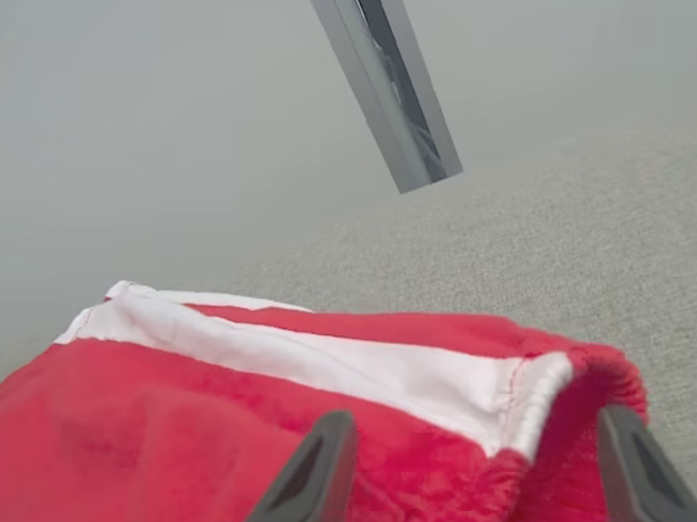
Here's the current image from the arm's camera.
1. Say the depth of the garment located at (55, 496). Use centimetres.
18.1 cm
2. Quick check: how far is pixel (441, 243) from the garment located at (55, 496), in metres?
0.164 m
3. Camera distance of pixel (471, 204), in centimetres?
28.1 cm
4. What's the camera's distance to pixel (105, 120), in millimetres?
644 mm
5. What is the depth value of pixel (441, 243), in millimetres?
257 mm
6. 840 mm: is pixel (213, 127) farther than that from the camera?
No
